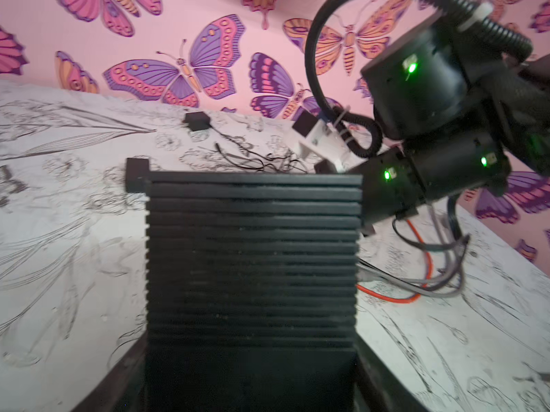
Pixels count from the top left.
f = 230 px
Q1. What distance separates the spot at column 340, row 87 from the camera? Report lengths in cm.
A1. Its depth is about 75.5 cm.

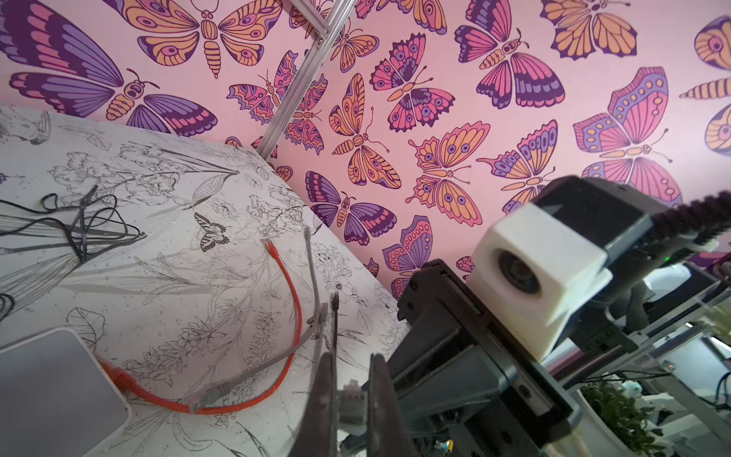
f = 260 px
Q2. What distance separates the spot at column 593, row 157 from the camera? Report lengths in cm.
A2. Its depth is about 55.7 cm.

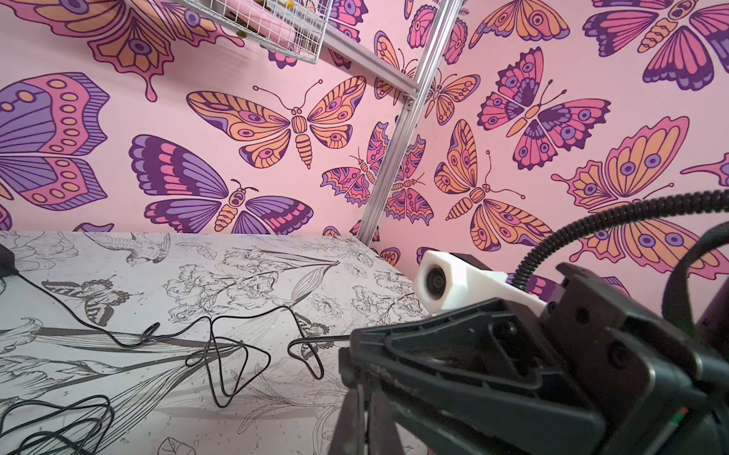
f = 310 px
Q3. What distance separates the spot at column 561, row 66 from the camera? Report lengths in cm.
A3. Its depth is about 60.9 cm.

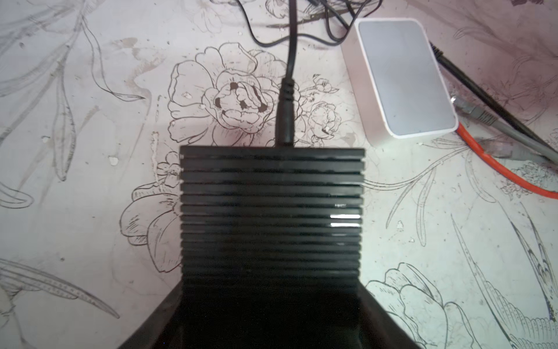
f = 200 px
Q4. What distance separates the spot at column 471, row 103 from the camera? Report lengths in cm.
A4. Its depth is about 17.4 cm.

